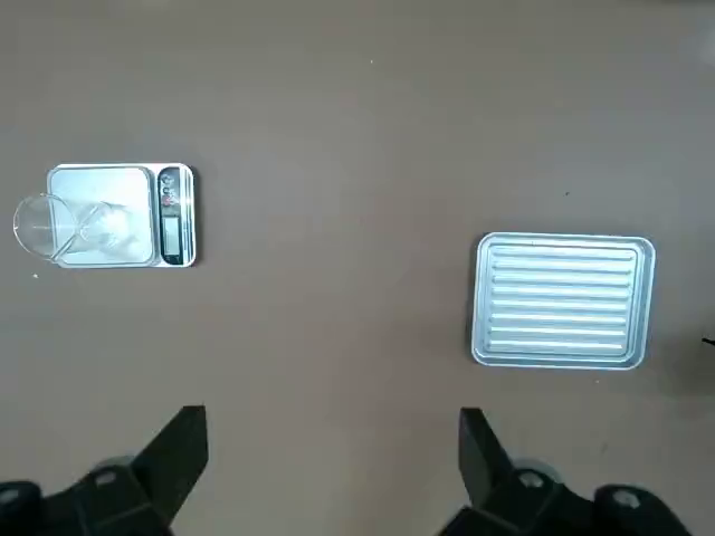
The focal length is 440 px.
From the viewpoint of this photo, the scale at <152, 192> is 61.8 cm away.
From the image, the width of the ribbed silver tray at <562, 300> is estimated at 25.8 cm.
